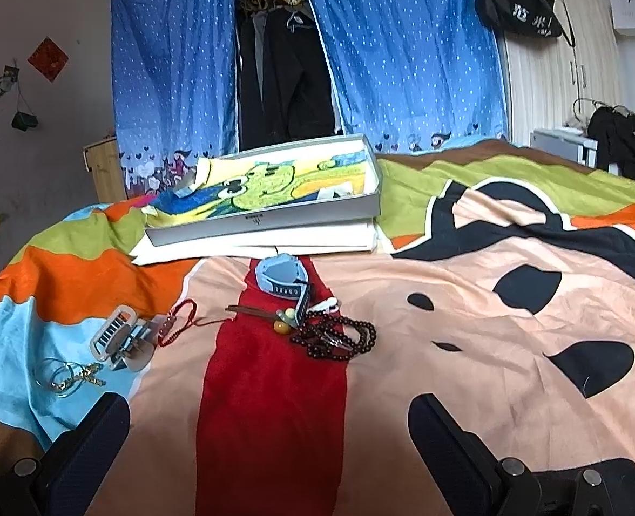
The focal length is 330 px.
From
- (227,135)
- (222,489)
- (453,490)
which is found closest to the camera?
(453,490)

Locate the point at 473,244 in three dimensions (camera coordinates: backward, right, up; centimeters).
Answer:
(-42.0, 21.5, 2.4)

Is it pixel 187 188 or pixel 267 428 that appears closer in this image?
pixel 267 428

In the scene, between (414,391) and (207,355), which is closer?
(414,391)

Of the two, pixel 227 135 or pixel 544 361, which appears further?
pixel 227 135

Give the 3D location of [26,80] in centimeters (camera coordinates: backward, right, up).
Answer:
(-144.8, -200.3, 143.0)

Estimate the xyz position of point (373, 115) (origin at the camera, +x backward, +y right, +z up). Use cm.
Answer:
(-114.9, 22.1, 53.1)

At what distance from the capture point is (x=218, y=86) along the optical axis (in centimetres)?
113.7

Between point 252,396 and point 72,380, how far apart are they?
19.7cm

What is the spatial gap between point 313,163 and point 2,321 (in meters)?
0.56

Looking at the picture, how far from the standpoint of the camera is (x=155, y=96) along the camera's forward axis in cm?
121.0

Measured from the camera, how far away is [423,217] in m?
0.46

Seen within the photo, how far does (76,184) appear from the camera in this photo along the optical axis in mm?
2055

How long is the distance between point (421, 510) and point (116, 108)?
166.6cm

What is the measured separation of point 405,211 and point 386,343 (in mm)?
256

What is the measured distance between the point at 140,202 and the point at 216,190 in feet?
0.93

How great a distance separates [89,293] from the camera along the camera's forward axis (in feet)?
1.25

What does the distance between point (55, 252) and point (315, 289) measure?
0.53 meters

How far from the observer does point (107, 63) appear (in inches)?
84.56

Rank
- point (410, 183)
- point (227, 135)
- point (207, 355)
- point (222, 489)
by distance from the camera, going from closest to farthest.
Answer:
1. point (222, 489)
2. point (207, 355)
3. point (410, 183)
4. point (227, 135)

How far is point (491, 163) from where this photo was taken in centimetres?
54.3

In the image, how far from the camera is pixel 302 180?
0.55 m

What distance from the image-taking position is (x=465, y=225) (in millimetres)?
440
